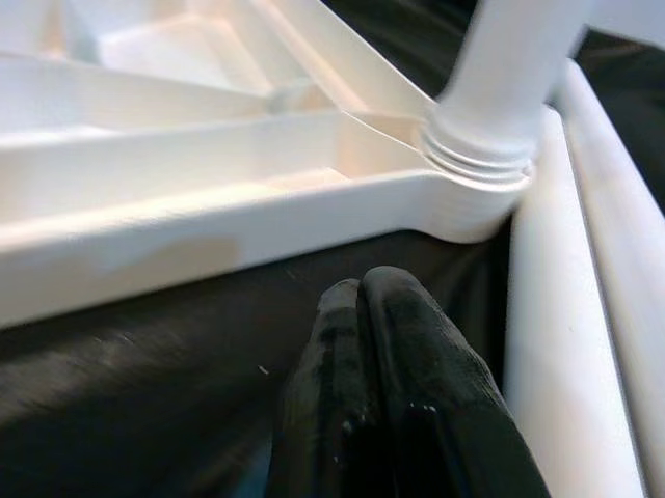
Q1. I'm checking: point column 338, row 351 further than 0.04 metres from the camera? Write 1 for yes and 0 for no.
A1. 1

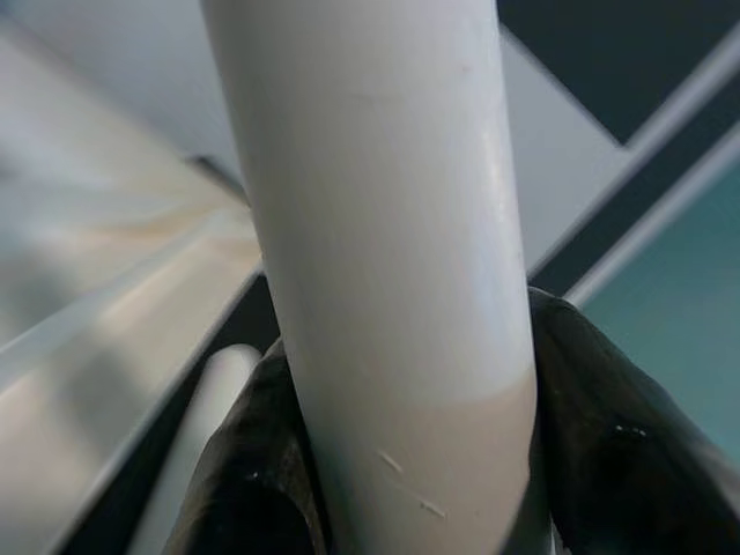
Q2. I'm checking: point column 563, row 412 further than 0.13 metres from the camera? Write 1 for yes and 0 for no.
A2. 0

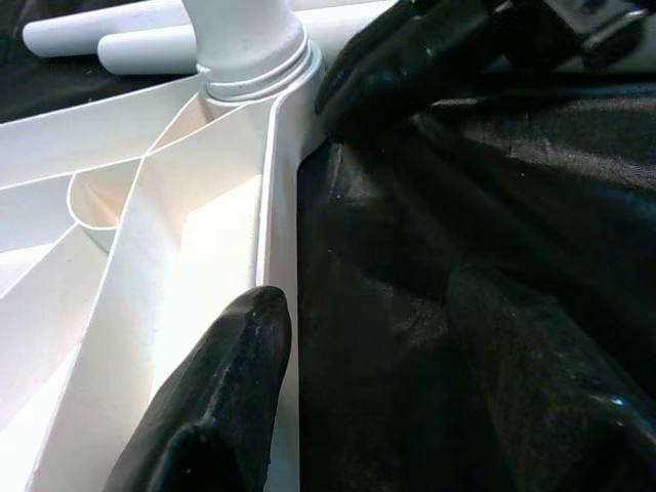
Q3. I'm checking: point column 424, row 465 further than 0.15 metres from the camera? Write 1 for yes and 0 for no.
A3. 0

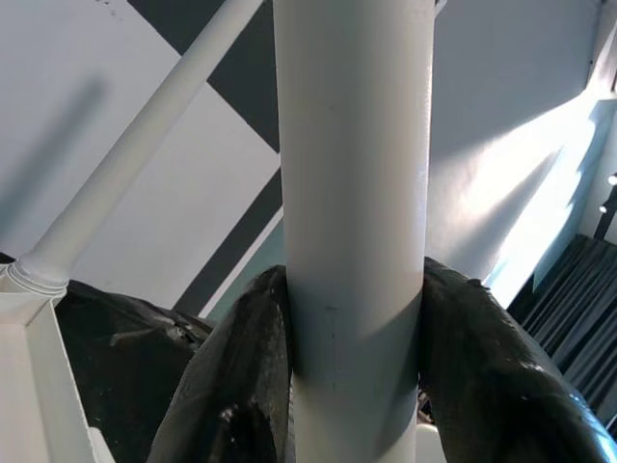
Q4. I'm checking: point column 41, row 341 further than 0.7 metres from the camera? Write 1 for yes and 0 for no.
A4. 0

